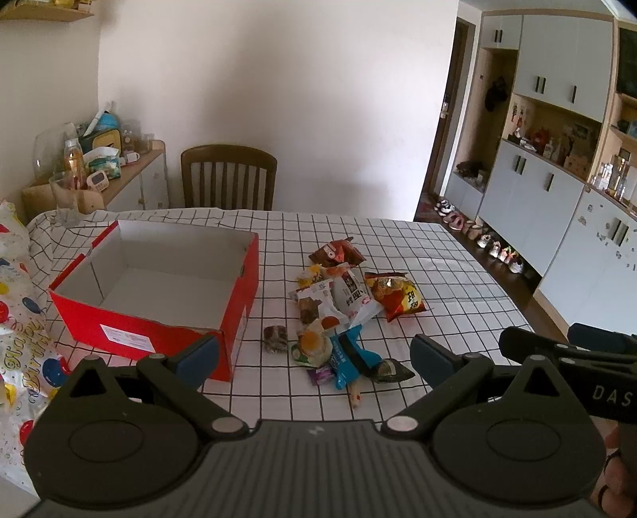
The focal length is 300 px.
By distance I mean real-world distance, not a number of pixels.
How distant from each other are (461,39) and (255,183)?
2894 millimetres

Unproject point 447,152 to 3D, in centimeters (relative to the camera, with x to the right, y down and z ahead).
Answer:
(142.5, -122.9, 284.0)

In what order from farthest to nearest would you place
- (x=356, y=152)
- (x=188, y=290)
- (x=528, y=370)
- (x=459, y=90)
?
1. (x=459, y=90)
2. (x=356, y=152)
3. (x=188, y=290)
4. (x=528, y=370)

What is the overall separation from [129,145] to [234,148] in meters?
0.459

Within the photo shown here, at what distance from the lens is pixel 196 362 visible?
4.12 inches

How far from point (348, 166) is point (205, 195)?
0.672m

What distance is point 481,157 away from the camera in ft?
8.995

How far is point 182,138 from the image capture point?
112.6cm

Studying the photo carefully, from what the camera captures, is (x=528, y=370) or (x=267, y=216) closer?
(x=528, y=370)

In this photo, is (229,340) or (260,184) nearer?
(229,340)

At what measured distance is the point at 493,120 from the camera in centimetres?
244.7

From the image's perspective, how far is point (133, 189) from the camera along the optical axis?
0.849 metres

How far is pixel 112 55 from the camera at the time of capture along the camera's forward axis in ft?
2.656

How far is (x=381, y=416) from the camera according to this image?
335 millimetres

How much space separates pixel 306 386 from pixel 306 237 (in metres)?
0.370

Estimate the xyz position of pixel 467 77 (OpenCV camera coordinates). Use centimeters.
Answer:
(154.5, -191.7, 230.2)

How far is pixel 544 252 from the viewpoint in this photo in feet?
5.707

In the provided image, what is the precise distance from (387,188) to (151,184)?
42.58 inches

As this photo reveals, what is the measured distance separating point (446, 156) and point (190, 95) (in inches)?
106.73

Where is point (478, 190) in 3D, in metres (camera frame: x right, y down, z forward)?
(1.542, -0.710, 2.464)

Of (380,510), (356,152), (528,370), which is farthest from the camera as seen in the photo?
(356,152)

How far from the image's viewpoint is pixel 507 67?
203.5cm

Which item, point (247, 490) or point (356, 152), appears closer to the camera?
point (247, 490)
